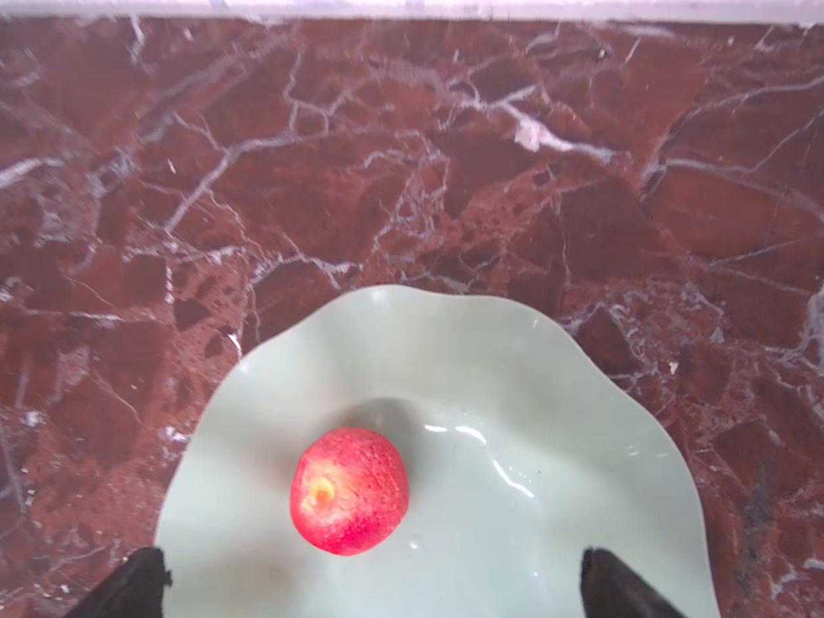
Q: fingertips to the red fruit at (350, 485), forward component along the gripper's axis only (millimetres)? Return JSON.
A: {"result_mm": 85}
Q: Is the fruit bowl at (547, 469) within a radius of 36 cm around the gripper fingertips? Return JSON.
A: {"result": true}
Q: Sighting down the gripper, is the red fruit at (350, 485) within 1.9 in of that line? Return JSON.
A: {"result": false}
